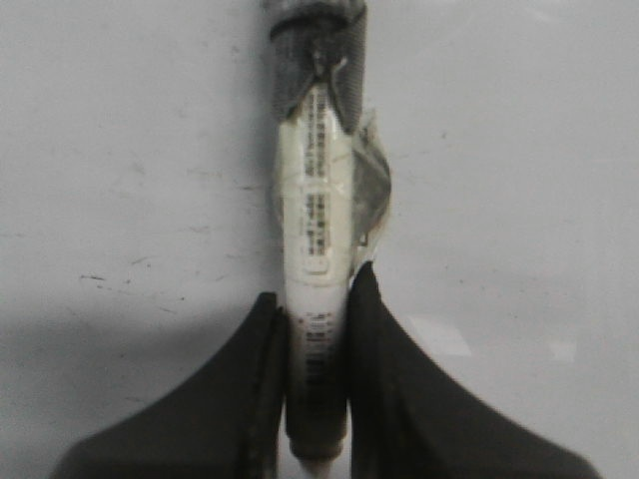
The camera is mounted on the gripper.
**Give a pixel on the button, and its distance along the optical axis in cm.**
I can't spot any button.

**Find the board. Give the pixel, then the depth in cm.**
<519, 151>, 13 cm

